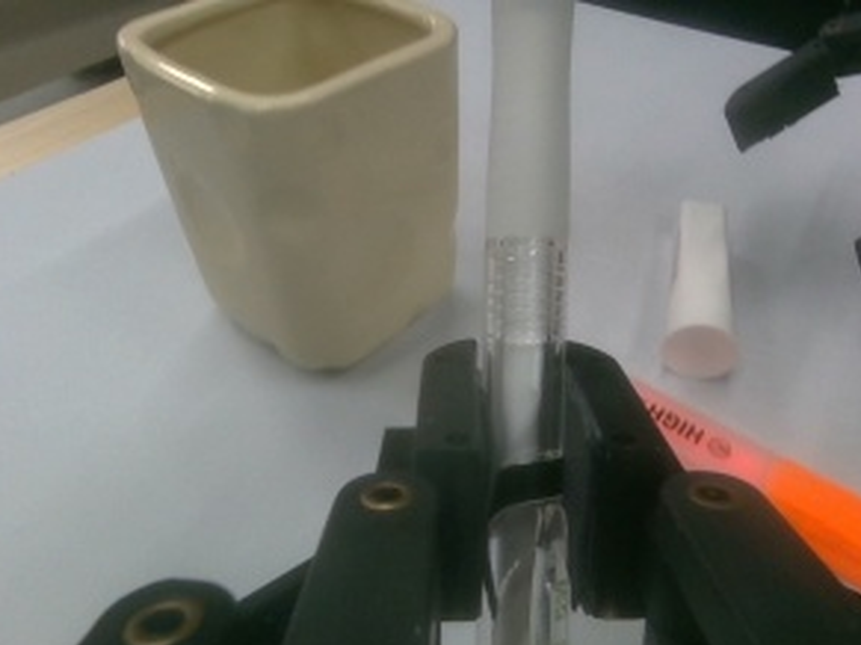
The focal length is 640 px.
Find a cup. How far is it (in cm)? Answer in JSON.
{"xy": [294, 99], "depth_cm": 15.9}
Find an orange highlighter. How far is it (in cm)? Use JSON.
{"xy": [859, 539], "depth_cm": 18.1}
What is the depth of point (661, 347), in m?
0.236
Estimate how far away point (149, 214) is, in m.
0.312
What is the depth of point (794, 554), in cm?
6.1
